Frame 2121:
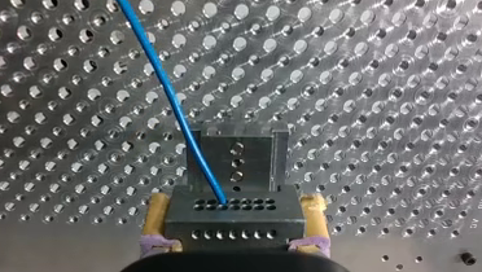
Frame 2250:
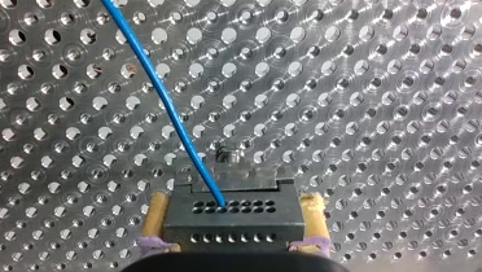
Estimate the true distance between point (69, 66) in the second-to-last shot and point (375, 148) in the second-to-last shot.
22.5 cm
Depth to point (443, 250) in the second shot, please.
30.7 cm
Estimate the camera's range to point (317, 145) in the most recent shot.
26.1 cm
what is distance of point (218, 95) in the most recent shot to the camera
24.2 cm
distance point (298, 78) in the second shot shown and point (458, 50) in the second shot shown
9.7 cm
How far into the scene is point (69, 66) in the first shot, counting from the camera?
26.2 cm
